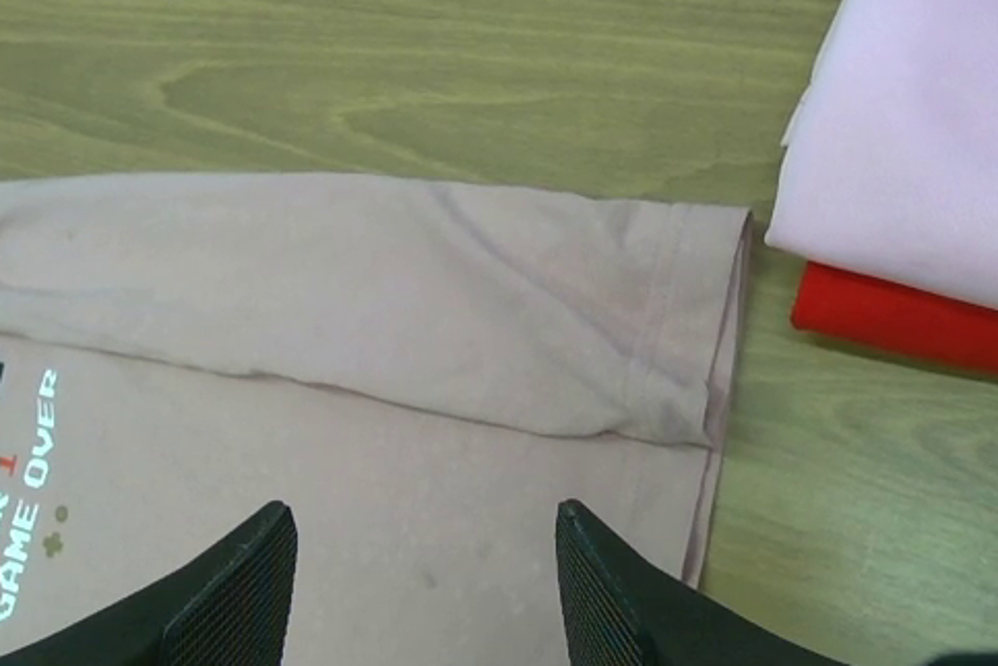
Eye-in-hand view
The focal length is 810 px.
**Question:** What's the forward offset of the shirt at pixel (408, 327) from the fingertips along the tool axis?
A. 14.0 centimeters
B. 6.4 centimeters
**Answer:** A

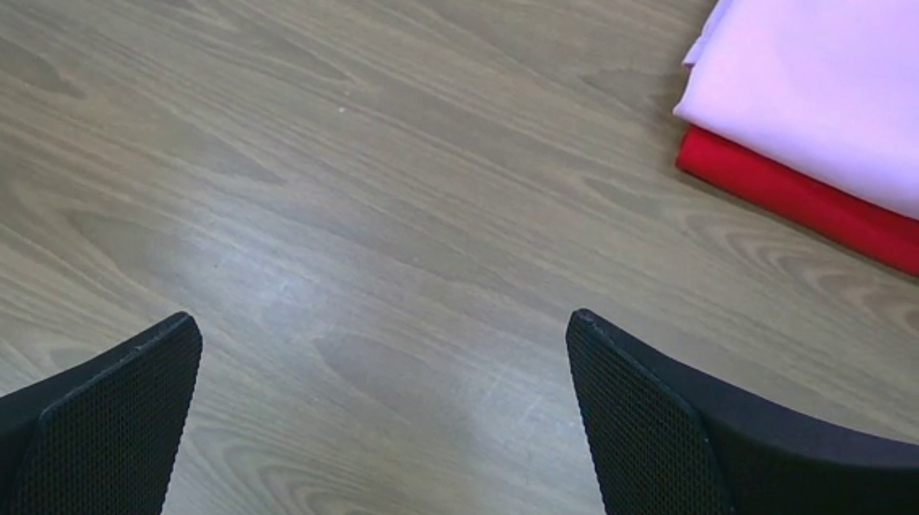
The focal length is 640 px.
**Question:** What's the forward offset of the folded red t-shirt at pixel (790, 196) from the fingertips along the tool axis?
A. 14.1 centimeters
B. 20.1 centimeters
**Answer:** A

